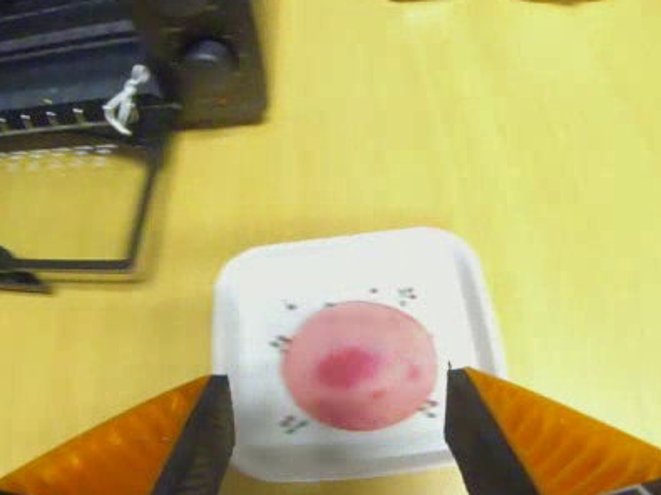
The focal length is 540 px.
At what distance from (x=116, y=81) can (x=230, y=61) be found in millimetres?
137

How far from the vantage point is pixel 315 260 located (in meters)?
0.334

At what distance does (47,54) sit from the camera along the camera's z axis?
0.411 meters

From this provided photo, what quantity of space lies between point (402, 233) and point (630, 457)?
0.254 meters

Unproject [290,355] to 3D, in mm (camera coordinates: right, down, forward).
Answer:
(-22, 70, 298)

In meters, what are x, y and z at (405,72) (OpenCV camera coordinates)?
(0.063, -0.165, 0.425)

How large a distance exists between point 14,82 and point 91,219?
0.597 ft

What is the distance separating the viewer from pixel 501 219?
0.348 meters

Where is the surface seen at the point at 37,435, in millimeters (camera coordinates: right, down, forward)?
(-180, 147, 284)

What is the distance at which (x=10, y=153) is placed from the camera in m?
0.390

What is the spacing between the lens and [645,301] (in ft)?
1.011

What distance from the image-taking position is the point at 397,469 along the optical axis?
0.893ft

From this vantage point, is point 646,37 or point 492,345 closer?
point 492,345

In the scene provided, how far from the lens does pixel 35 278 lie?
1.094 ft

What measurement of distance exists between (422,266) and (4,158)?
35.3 centimetres

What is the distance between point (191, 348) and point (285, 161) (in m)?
0.166

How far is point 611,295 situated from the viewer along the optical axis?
313mm

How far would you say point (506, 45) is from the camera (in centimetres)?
43.3

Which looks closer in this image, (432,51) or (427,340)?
(427,340)

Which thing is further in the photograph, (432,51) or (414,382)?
(432,51)

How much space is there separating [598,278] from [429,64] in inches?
9.81
